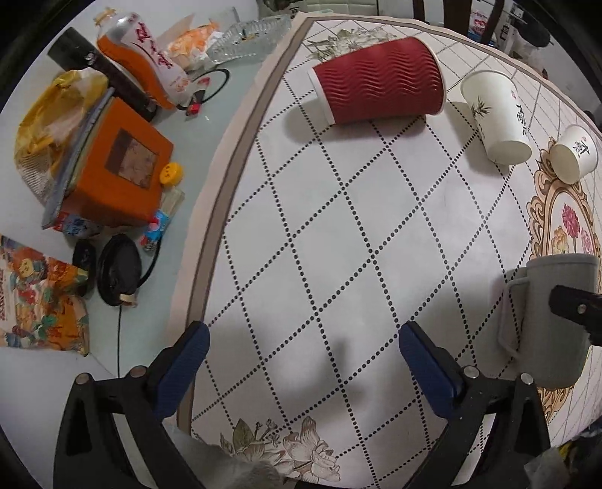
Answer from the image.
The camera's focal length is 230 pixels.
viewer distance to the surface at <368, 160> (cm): 19.1
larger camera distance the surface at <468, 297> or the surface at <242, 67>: surface at <242, 67>
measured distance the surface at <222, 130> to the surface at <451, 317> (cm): 30.8
